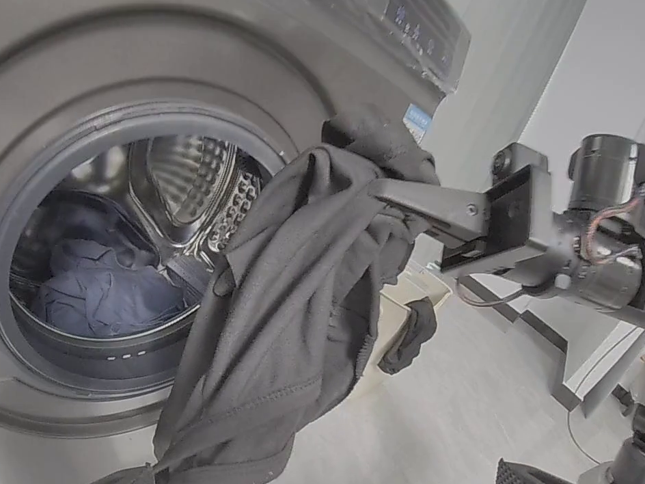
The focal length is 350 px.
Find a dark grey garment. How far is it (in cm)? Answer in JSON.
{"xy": [283, 334], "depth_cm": 20.4}
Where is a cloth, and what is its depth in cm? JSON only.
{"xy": [106, 287], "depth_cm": 44.8}
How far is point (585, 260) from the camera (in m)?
0.201
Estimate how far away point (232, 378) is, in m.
0.193
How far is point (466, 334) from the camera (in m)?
1.788
